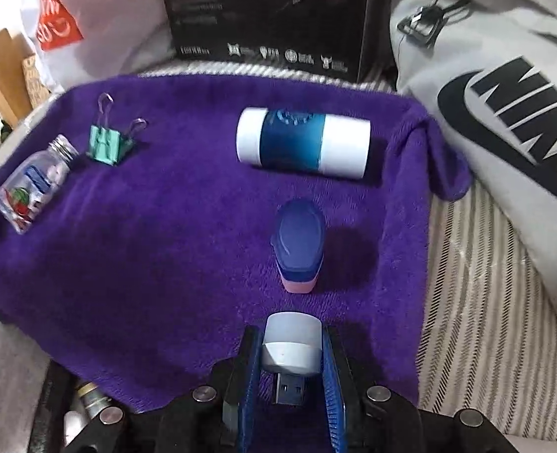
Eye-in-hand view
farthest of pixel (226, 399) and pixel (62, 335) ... pixel (62, 335)
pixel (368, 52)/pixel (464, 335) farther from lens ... pixel (368, 52)
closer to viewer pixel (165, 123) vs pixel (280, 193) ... pixel (280, 193)
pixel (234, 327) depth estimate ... 5.3 in
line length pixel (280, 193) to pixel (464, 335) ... 5.1 in
